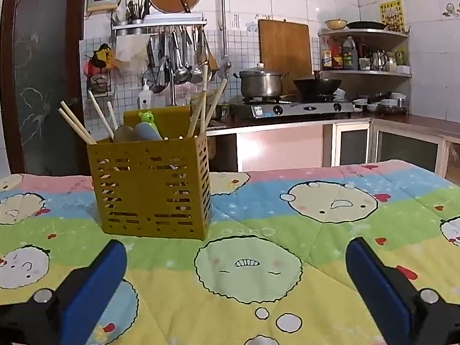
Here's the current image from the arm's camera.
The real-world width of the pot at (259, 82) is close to 23.0 centimeters.
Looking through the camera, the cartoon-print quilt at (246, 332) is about 18.3 centimeters away.
